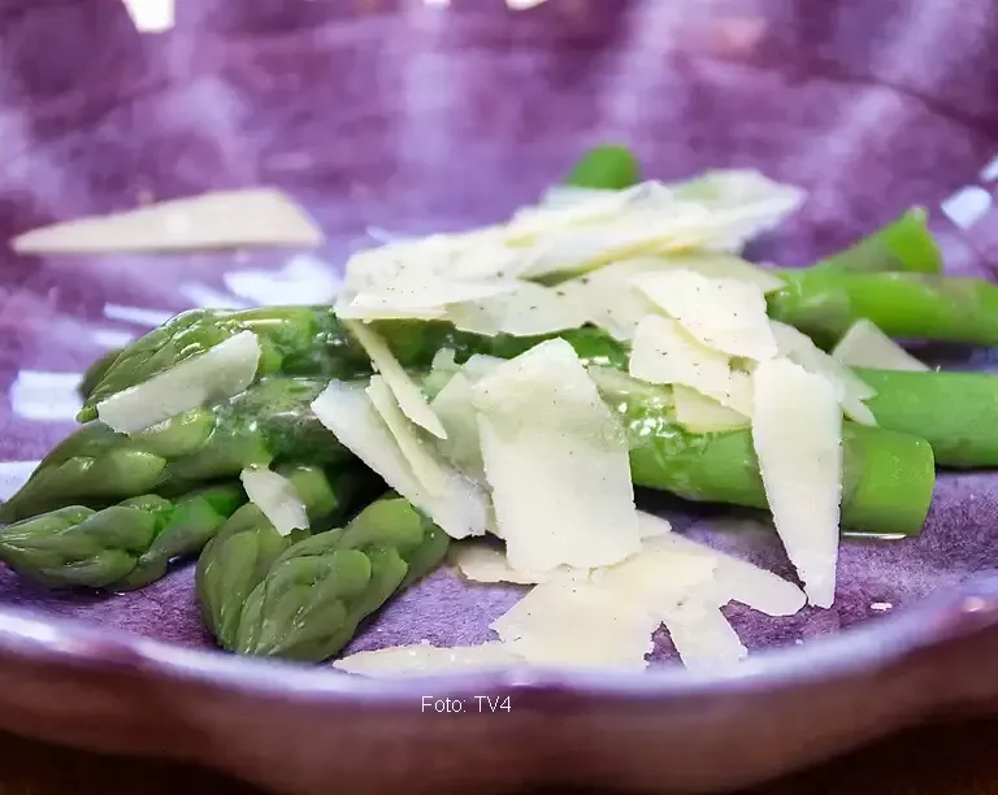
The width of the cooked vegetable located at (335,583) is 12mm.
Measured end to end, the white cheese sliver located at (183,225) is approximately 56mm.
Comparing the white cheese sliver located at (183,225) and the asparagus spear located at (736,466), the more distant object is the white cheese sliver.
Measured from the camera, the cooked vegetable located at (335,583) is 192mm away.
